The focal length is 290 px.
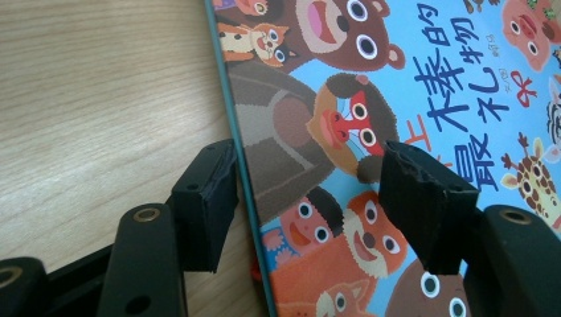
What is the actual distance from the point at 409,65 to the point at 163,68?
10.4 cm

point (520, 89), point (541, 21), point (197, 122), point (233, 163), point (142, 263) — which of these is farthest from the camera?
point (541, 21)

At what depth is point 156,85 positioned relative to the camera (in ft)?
0.353

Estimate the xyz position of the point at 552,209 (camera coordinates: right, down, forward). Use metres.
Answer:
(0.146, 0.027, 0.153)

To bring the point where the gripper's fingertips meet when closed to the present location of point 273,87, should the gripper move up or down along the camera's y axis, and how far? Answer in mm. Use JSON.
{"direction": "up", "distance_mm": 25}

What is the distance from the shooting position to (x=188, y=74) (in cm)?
11.4

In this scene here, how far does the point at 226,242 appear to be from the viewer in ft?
0.341

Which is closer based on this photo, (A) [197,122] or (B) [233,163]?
(B) [233,163]

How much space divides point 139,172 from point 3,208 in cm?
3.7

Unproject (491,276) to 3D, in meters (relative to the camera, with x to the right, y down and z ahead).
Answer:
(0.043, 0.024, 0.058)

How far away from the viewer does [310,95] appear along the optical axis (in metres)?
0.097

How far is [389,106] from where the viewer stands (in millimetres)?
112

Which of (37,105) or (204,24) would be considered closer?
(37,105)

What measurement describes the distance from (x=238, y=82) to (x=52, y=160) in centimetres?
6.4

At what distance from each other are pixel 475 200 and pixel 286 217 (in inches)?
1.84

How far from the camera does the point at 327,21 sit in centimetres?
10.9

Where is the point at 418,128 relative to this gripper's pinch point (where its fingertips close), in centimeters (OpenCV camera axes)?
(4.7, -1.4, 0.5)

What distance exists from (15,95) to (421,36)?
0.165m

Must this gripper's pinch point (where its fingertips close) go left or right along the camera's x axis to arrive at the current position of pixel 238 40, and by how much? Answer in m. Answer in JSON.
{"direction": "left", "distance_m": 0.023}

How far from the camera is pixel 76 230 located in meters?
0.088

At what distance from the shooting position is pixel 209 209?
0.066m

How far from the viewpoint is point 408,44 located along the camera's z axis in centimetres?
13.2

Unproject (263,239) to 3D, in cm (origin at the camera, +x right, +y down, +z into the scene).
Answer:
(-0.5, 2.2, 7.9)

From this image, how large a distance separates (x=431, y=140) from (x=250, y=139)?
0.261 ft

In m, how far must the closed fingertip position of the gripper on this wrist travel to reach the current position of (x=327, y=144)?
0.019

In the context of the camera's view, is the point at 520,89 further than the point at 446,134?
Yes

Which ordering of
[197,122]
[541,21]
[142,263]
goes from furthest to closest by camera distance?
[541,21] > [197,122] > [142,263]
